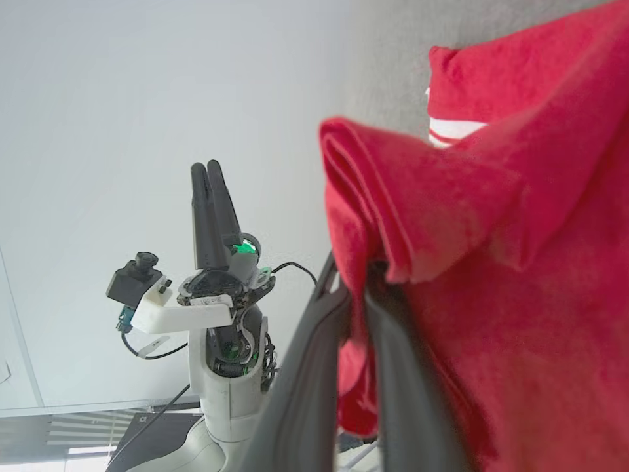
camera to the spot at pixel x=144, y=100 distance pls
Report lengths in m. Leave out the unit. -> 0.597
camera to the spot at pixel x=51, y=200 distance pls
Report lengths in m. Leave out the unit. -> 0.676
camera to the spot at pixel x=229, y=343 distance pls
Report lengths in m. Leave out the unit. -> 0.285
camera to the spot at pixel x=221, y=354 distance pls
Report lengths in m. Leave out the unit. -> 0.289
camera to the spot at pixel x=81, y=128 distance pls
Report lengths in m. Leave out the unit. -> 0.617
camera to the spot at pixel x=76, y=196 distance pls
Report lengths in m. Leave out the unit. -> 0.670
